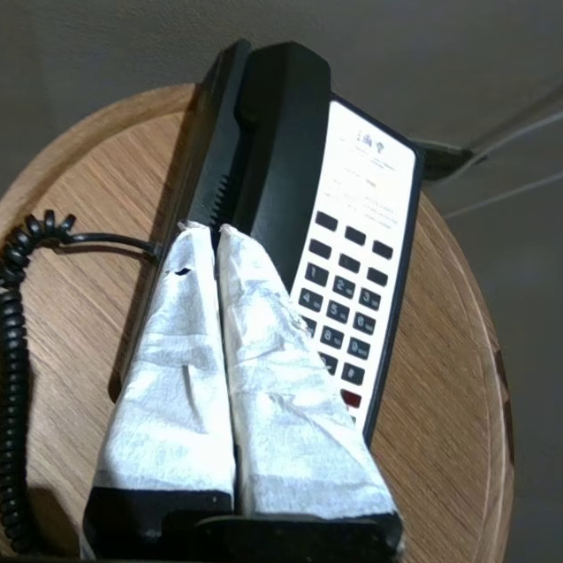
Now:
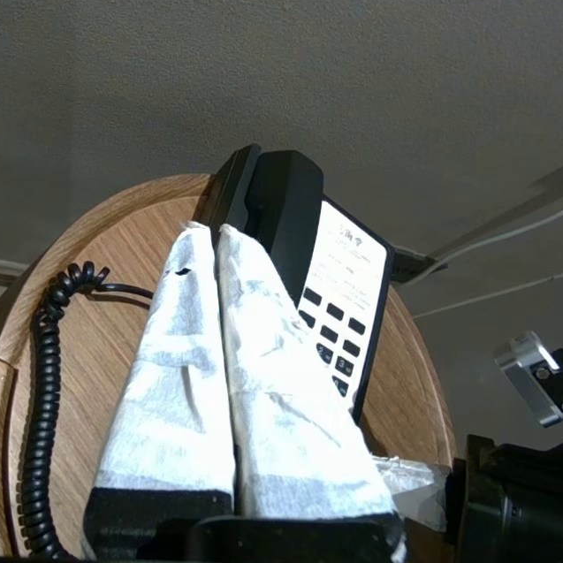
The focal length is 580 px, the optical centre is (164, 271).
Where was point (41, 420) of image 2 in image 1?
[8, 405]
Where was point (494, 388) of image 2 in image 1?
[541, 285]
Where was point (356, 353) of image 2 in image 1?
[383, 281]
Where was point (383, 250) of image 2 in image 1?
[410, 154]
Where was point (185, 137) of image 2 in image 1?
[169, 41]
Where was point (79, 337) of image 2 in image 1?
[50, 299]
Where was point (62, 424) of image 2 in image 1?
[38, 404]
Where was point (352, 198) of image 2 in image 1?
[369, 88]
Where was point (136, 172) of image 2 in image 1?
[121, 90]
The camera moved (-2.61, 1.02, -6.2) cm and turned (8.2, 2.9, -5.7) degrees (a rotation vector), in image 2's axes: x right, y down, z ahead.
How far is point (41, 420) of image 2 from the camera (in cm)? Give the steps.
In image 1: (8, 405)
Lens distortion: small
Without the rotation = (8, 405) rotated by (-8.2, -2.9, 5.7) degrees = (-49, 480)
Disparity in x = -49 - 41 = -90 px
Pixels from centre = -49 - 164 = -213 px
Depth = (focal length * move right - pixels from centre * move ahead) / disparity = (580 * (-2.61) - (-213) * (-6.2)) / (-90) = (-1513.8 - 1320.6) / (-90) = -2834.4 / (-90) = 31.5 cm
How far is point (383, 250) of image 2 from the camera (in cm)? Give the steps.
In image 1: (410, 154)
Lens distortion: small
Without the rotation = (410, 154) rotated by (-8.2, -2.9, 5.7) degrees = (379, 262)
Disparity in y = 262 - 250 = 12 px
Pixels from centre = 262 - 271 = -9 px
Depth = (focal length * move down - pixels from centre * move ahead) / disparity = (580 * 1.02 - (-9) * (-6.2)) / 12 = (591.6 - 55.8) / 12 = 535.8 / 12 = 44.6 cm
